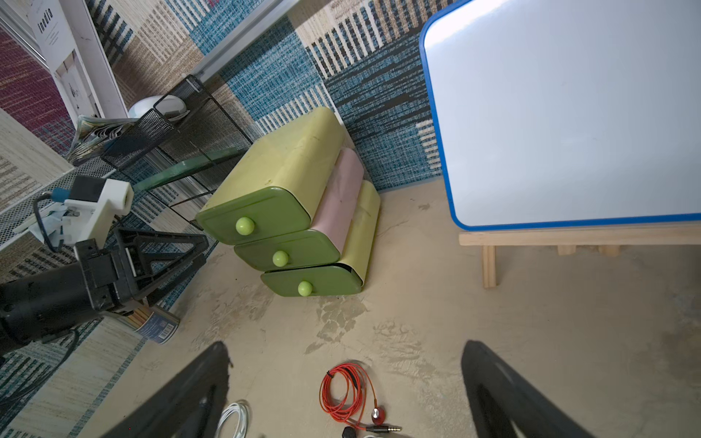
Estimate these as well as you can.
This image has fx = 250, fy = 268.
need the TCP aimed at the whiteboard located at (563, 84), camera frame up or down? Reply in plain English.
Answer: Judging by the wrist camera, the tool tip reaches alignment with the whiteboard by moving up.
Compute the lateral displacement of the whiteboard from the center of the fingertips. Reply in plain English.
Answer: Measured sideways from the fingers, the position of the whiteboard is 17.8 centimetres right.
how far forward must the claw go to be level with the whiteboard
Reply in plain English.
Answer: Looking down the gripper's axis, the fingertips are behind the whiteboard by 16.6 centimetres.
